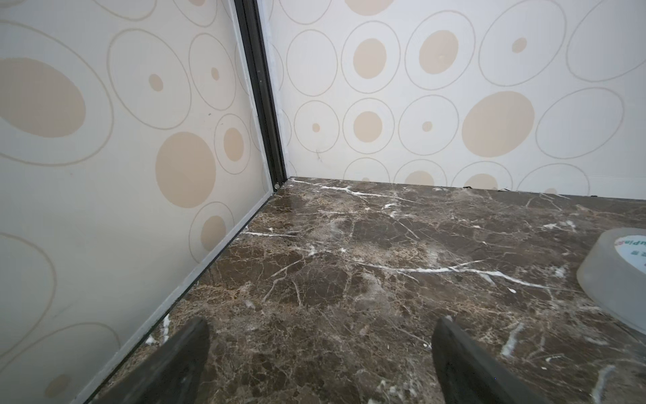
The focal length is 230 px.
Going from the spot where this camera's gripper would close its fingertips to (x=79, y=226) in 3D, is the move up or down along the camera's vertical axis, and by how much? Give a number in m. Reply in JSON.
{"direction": "up", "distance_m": 0.029}

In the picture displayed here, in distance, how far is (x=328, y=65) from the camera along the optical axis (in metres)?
0.429

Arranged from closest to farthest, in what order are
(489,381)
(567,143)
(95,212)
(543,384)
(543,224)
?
(489,381), (543,384), (95,212), (543,224), (567,143)

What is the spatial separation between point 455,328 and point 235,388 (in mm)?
192

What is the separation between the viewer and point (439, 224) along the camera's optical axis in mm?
340

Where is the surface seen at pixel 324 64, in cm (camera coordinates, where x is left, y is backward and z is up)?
(-0.8, -43.1, 24.5)

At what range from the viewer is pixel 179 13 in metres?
0.308

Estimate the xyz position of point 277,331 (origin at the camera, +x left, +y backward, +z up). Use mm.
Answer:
(43, -229, -122)

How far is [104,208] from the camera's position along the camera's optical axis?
0.244 meters

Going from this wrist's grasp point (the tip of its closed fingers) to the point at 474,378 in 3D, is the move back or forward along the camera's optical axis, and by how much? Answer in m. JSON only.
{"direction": "back", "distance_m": 0.024}

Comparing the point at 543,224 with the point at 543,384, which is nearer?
the point at 543,384

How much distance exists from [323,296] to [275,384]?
0.089 m

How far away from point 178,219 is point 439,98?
47.0 cm

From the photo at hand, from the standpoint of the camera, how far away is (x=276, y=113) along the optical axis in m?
0.503

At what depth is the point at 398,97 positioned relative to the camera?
42.1 cm

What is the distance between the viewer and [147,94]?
0.909 feet

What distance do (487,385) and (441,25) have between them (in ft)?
1.475

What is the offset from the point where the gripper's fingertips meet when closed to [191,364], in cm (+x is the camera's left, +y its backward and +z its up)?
(4.5, 1.4, -0.3)

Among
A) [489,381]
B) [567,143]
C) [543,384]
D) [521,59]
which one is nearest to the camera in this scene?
[489,381]

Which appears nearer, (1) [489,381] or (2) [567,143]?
(1) [489,381]

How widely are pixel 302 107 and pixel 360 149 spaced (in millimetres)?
150

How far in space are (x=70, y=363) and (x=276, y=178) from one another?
0.414 meters

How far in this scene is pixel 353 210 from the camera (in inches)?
15.46

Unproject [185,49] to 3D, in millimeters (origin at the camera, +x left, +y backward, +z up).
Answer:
(191, -321, 204)

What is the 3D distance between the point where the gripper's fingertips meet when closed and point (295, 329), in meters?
0.153

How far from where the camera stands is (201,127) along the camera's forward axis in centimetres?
35.7
